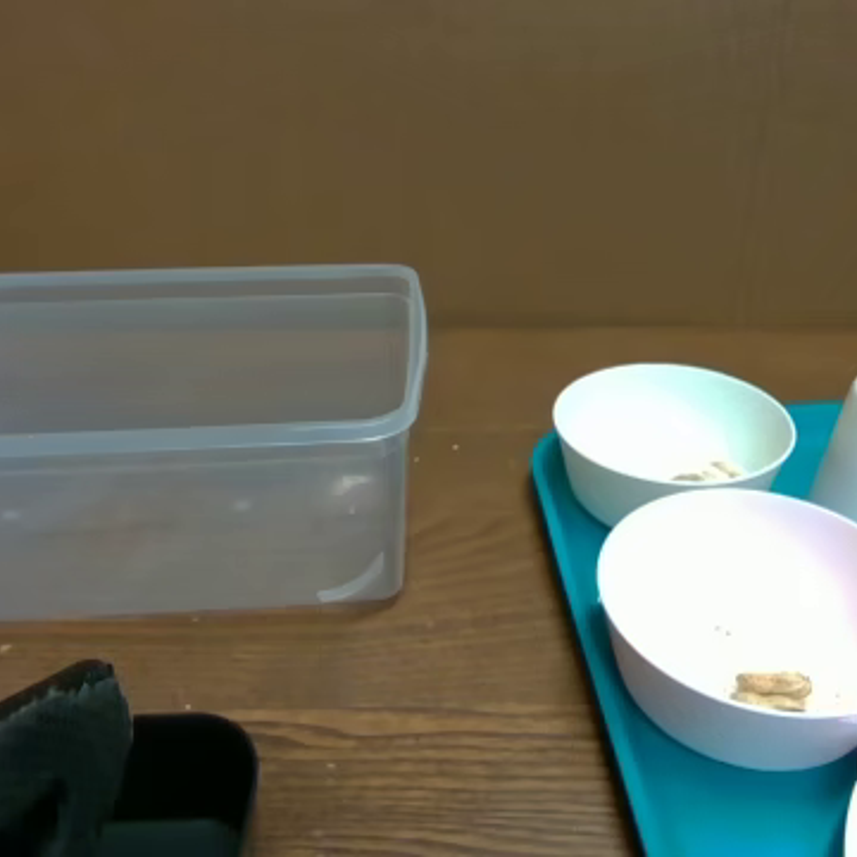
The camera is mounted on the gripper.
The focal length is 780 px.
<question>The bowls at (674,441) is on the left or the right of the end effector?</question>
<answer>Right</answer>
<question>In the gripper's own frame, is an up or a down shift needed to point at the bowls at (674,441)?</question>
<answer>Down</answer>
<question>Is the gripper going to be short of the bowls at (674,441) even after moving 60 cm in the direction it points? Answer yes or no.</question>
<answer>No</answer>
